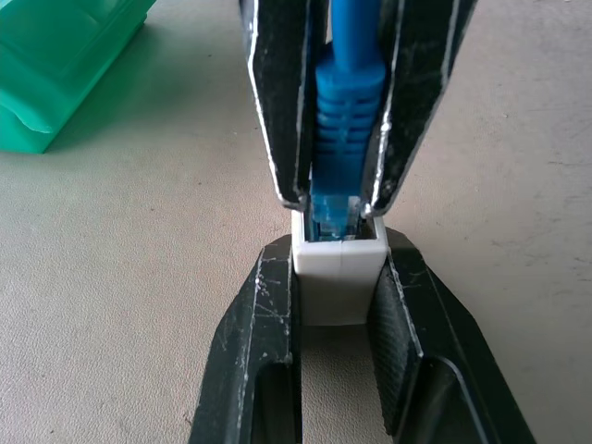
### the surface at (66, 271) further than 3 inches from cam
Yep

### Let me know the depth of the white coupler at (338, 282). Reply in plain English.
Roughly 2.9 inches from the viewpoint.

### What's the distance to the surface at (50, 351) from the camera position? Reply in plain English.
Estimated at 3.5 inches.

### Please tell me the depth of the surface at (490, 149) as seen from the camera. Reply in plain English.
4.8 inches from the camera.

### How far does the surface at (532, 126) lie from the point of view of this shot? Reply in plain English.
The depth is 5.0 inches.

